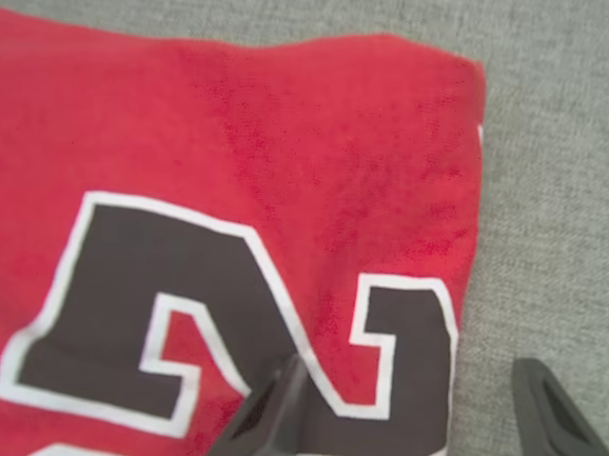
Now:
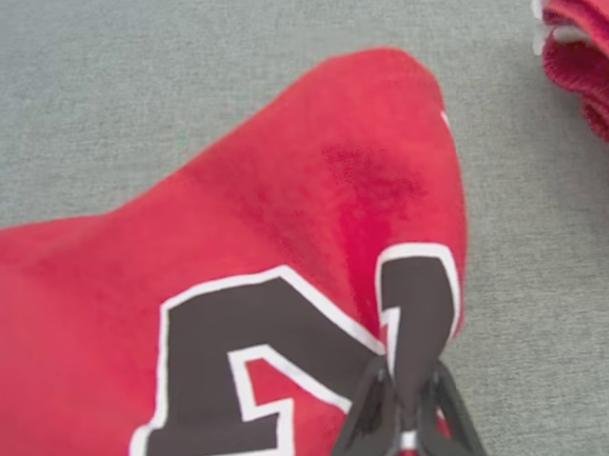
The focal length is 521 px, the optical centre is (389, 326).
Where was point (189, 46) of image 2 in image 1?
out of view
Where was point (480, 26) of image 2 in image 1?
out of view
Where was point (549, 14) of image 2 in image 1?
out of view
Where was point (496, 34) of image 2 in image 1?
out of view
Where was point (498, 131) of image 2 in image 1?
out of view
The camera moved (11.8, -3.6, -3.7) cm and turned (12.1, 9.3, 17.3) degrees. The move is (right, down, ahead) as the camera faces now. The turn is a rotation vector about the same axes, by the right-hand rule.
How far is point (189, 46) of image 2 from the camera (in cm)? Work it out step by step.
In image 1: out of view, so can't triangulate
Depth by eye ≈ 24.1 cm
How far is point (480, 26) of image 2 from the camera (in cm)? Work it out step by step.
In image 1: out of view, so can't triangulate
Depth by eye ≈ 24.9 cm
